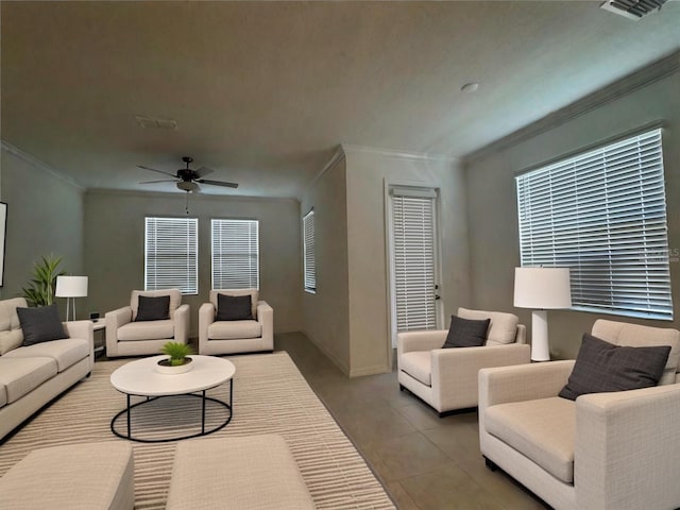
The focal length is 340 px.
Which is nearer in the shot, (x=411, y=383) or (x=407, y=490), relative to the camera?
(x=407, y=490)

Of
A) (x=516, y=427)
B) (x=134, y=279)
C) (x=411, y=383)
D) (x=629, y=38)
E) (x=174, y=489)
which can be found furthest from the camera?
(x=134, y=279)

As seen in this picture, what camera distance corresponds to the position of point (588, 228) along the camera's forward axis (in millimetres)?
3133

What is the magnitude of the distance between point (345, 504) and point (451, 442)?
3.28ft

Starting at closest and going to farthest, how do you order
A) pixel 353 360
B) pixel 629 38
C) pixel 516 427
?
pixel 516 427, pixel 629 38, pixel 353 360

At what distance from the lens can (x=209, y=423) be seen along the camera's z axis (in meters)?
2.76

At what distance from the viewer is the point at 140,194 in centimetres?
626

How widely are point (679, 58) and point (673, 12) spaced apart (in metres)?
0.54

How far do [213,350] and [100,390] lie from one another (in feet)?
4.77

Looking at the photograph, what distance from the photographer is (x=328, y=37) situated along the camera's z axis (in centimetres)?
222

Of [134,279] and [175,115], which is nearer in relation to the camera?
[175,115]

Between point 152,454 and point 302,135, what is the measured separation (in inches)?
125

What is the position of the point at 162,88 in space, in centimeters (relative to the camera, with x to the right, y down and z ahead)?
(-144, -135, 277)

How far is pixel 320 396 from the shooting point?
3365 mm

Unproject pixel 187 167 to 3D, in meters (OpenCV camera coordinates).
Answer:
(-2.07, -1.19, 4.66)

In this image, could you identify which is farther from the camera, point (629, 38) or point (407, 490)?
point (629, 38)

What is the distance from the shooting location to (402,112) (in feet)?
10.8

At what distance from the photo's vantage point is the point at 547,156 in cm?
350

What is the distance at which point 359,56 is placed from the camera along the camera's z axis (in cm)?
242

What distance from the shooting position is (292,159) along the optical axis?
466 cm

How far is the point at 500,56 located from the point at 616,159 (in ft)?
4.63

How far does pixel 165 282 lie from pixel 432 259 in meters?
4.90

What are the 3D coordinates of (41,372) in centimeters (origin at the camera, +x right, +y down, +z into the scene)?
(-252, 99, 290)
